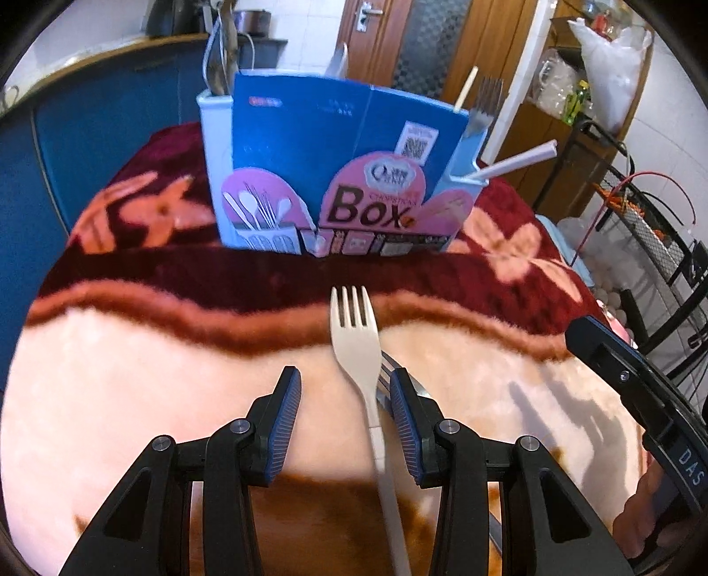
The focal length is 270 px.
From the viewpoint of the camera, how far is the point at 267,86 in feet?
0.302

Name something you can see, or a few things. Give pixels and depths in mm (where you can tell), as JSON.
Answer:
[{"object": "blue utensil box", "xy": [341, 177], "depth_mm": 134}, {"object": "cream plastic fork", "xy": [356, 337], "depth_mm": 145}, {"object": "metal utensil", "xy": [420, 387]}]

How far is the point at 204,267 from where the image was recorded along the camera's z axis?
0.516 ft

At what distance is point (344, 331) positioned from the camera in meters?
0.146

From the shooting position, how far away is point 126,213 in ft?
0.603

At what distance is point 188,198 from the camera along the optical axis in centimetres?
20.3

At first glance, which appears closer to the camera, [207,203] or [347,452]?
[347,452]

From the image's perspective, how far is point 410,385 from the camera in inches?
4.01

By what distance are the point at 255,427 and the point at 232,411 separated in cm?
4.4

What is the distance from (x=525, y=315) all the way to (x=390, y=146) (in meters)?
0.162

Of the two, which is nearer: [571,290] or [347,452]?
[347,452]

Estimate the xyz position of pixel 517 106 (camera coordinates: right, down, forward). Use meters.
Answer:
(0.812, -0.943, 0.866)

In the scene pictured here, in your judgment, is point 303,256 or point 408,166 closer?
point 408,166

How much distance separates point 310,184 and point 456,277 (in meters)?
0.125

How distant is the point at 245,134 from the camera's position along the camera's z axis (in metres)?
0.112

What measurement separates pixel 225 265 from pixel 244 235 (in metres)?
0.024

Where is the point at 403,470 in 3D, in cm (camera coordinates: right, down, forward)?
(2.6, 7.8, 11.0)

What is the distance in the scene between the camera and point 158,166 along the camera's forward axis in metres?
0.232
